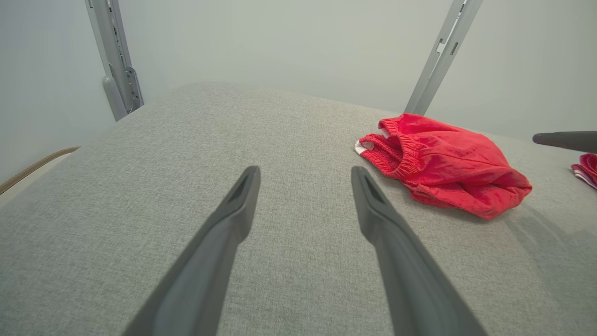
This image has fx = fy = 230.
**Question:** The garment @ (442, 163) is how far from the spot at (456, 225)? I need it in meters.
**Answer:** About 0.068 m.

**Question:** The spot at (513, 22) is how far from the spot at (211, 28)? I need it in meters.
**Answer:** About 0.878 m.

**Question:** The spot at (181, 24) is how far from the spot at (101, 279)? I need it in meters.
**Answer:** About 0.772 m.

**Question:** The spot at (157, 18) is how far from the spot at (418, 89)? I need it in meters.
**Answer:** About 0.863 m.

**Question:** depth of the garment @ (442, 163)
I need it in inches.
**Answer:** The garment @ (442, 163) sits about 9.5 in away.

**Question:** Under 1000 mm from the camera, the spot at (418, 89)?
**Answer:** yes

